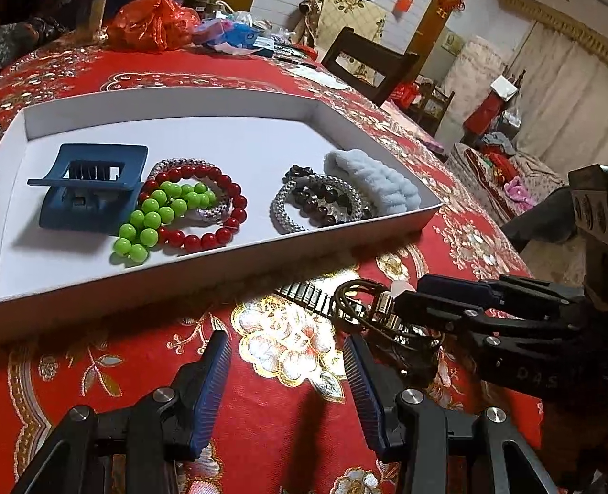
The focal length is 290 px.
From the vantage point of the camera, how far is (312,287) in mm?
169

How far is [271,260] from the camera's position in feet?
0.498

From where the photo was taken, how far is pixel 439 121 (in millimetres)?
3045

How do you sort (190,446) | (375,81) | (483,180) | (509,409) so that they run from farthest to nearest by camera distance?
(375,81), (483,180), (509,409), (190,446)

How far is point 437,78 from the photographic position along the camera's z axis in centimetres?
300.4

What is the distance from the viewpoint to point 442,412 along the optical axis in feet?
0.221

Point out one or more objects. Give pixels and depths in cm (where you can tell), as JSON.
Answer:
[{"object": "pale blue scrunchie", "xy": [373, 180], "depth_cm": 22.0}, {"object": "metal watch band", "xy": [309, 295]}, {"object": "red bead bracelet", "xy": [227, 226]}, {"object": "white tray", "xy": [213, 287], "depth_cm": 14.4}, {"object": "red plastic bag", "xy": [151, 23]}]

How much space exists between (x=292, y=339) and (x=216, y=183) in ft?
0.383

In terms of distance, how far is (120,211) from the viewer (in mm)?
139

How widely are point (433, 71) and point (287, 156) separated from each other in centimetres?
379.1

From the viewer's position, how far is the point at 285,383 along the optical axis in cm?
12.3

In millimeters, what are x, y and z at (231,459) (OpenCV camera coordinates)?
(-28, 83, 91)

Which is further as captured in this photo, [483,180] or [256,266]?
[483,180]

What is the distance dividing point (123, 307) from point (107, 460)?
72 mm

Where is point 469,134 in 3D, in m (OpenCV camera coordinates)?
(1.967, -1.363, 2.932)

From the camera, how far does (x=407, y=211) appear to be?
8.85 inches

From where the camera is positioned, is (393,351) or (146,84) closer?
(393,351)

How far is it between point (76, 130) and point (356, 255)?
267 millimetres
